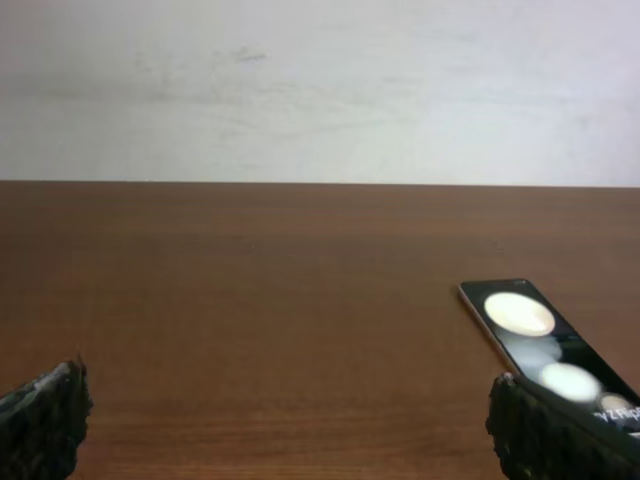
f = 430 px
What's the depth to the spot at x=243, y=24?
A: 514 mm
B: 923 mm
A

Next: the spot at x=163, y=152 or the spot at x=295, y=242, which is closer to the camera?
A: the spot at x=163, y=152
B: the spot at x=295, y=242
B

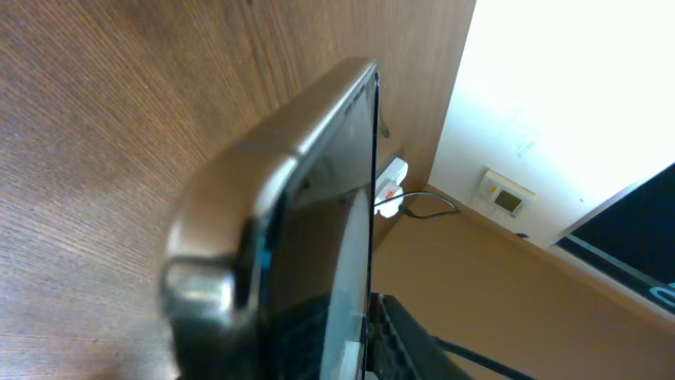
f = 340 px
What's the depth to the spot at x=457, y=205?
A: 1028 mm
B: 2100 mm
A

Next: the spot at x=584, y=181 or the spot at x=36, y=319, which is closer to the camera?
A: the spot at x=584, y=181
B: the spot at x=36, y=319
B

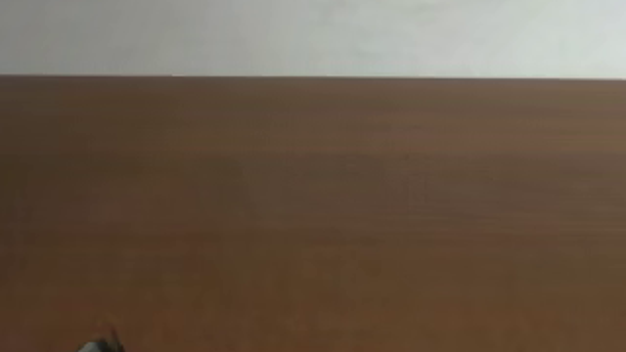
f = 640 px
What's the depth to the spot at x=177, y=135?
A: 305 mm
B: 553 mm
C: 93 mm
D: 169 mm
B

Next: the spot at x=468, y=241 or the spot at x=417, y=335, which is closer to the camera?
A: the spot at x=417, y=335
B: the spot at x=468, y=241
A

